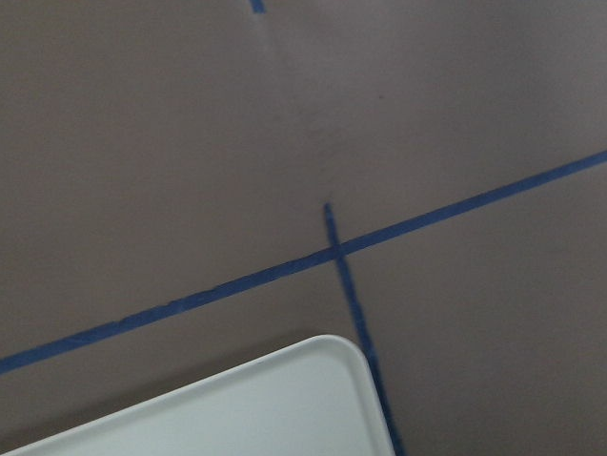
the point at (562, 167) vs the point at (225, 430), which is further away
point at (562, 167)
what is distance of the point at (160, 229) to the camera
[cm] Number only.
32.9
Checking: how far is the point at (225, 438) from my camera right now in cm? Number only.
31.1
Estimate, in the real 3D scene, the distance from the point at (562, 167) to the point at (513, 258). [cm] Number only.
9.6
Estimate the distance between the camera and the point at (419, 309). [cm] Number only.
34.8
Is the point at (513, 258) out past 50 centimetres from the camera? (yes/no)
no
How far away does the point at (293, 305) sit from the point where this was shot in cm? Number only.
33.4
